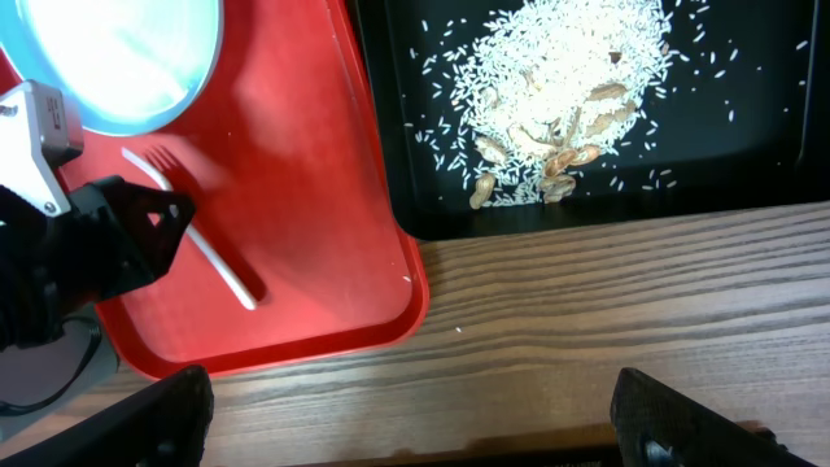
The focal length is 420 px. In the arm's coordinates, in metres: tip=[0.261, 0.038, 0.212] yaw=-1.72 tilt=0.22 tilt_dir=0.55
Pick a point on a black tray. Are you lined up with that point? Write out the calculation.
Black tray: at (750, 162)
Going straight down, the gripper lands at: (455, 203)
Gap right in the picture ≈ 0.186 m
Gap up in the picture ≈ 0.032 m
Picture right, in the arm's axes = (cos(yaw), sin(yaw)) = (cos(-1.72), sin(-1.72)) = (-0.149, -0.989)
Picture up, in the arm's axes = (-sin(yaw), cos(yaw)) = (0.989, -0.149)
Move = gap right × picture right + gap up × picture up = 0.186 × (-0.149, -0.989) + 0.032 × (0.989, -0.149) = (0.004, -0.189) m
Target = tip + move = (0.261, 0.038) + (0.004, -0.189) = (0.265, -0.151) m
Length of the move = √(0.004² + (-0.189)²) = 0.189 m
Lined up (within 0.02 m)? 0.189 ≥ 0.02, so no
